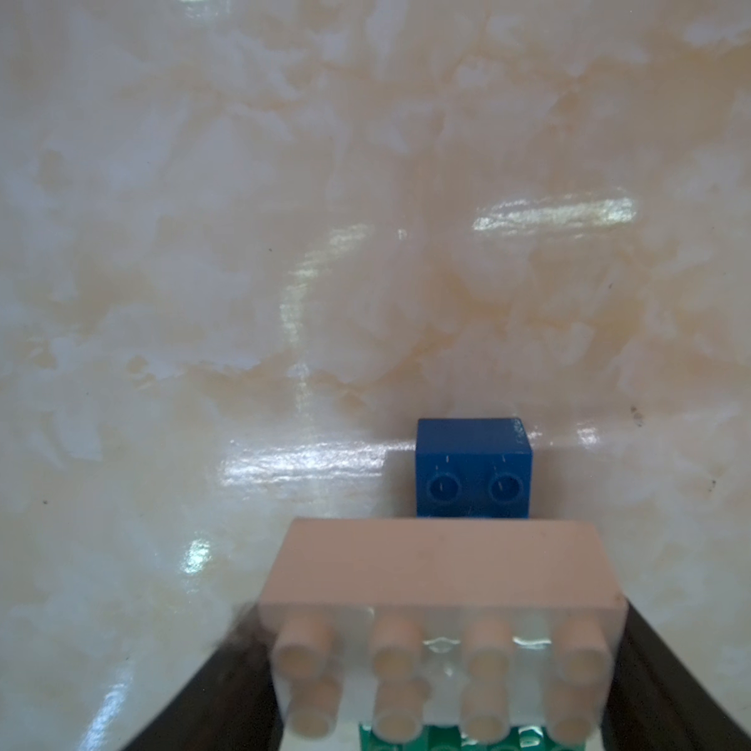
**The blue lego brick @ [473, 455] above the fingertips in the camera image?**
Yes.

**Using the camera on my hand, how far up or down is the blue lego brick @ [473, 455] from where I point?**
Around 2.1 cm up, I think.

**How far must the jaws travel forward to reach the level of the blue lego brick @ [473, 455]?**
Approx. 2.5 cm.

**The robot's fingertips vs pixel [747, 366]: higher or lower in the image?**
In the image, the robot's fingertips appear lower than pixel [747, 366].

